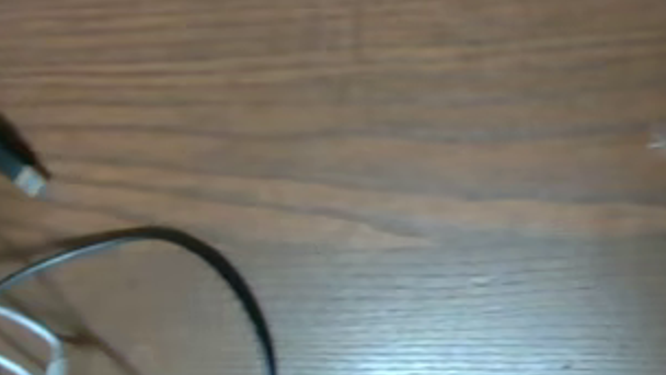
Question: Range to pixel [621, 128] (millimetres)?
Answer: Approx. 292 mm

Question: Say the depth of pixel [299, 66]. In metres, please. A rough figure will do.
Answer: Approx. 0.34 m

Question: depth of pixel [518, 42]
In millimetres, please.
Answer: Approx. 303 mm

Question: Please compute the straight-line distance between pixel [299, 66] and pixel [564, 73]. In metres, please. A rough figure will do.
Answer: Approx. 0.12 m

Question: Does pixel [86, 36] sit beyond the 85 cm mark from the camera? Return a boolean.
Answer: False

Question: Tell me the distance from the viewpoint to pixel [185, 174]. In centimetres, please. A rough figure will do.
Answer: Approx. 37 cm

